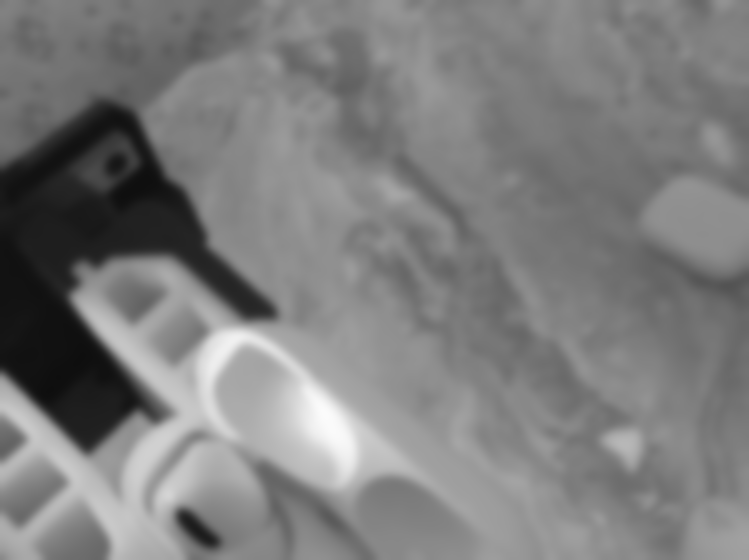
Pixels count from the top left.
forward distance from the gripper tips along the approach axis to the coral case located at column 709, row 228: 273mm
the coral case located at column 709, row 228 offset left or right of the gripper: Right by 200mm
